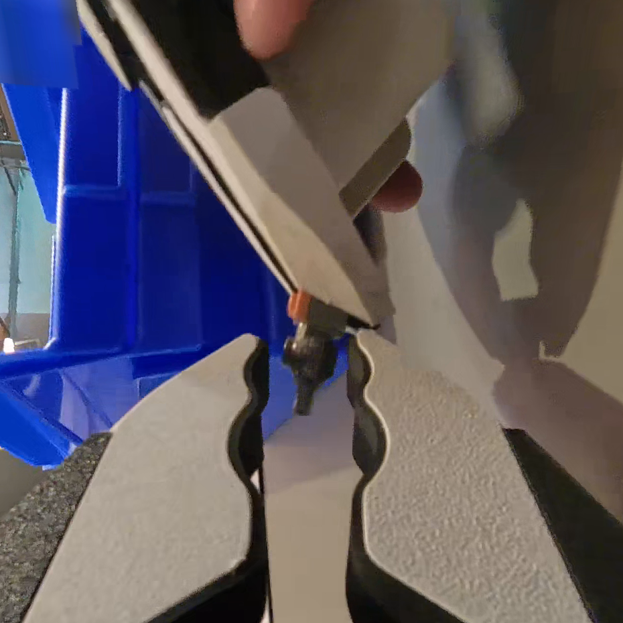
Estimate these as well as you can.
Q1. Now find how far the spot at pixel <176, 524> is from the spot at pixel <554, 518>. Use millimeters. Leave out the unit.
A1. 54

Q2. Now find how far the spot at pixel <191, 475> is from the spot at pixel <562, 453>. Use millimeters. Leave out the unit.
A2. 94

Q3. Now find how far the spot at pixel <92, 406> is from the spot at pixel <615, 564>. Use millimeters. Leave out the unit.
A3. 232

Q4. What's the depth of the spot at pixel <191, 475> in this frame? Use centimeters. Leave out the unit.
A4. 8.2

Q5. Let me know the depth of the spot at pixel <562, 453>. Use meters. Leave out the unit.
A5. 0.129

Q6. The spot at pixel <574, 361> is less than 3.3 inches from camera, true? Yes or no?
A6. no

